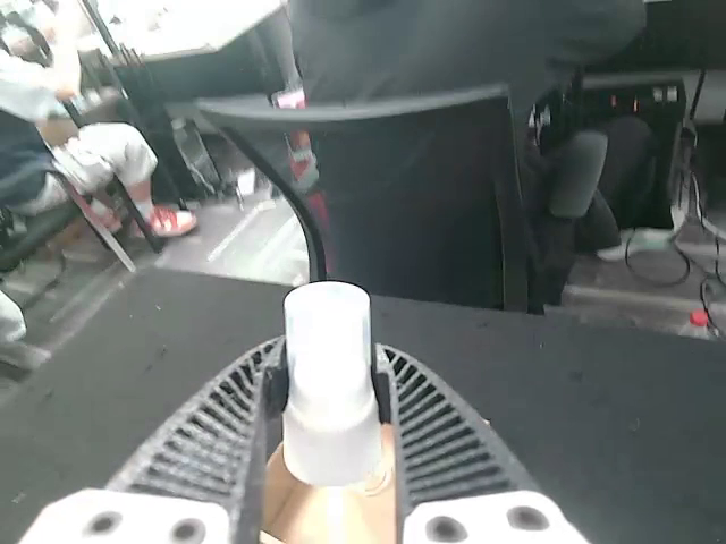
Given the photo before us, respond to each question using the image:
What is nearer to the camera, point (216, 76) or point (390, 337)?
point (390, 337)

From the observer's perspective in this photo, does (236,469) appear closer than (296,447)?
Yes

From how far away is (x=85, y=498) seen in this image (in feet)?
0.25

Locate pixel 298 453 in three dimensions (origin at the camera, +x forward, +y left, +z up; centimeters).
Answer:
(13.3, 1.5, -4.9)

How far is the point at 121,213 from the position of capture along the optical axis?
7.066ft

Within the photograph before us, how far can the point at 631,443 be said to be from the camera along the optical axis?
0.40m

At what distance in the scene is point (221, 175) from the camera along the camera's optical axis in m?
2.49

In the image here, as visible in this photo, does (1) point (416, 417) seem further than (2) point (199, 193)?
No

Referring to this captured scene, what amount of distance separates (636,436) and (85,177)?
1.87 meters

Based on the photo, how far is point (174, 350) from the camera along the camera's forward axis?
607mm

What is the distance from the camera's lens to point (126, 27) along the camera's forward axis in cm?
216.3

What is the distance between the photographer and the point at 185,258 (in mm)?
2078

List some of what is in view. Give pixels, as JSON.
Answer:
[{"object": "black chair", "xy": [408, 193]}]

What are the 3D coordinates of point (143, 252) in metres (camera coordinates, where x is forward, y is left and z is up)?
(2.193, 0.907, 0.061)

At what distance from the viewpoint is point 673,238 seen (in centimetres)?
139.1

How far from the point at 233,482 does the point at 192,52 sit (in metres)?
1.96

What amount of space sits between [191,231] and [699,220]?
1841 millimetres

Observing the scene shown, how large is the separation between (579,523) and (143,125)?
7.233 feet
